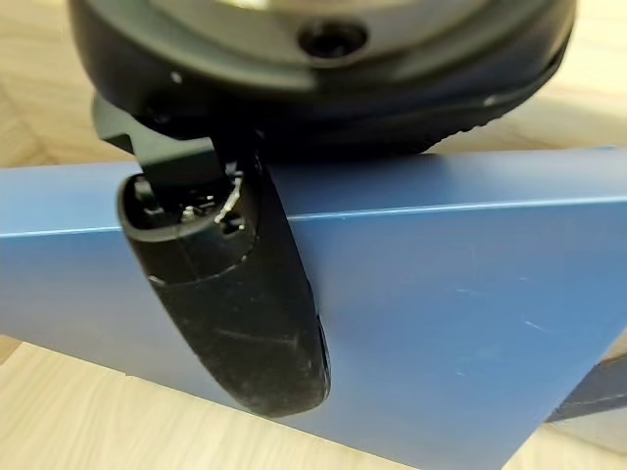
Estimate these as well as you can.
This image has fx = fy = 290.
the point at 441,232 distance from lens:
81 mm
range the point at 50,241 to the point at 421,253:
124 mm
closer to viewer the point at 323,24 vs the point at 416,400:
the point at 323,24
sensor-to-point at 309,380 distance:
84 mm
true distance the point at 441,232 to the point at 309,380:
55 mm
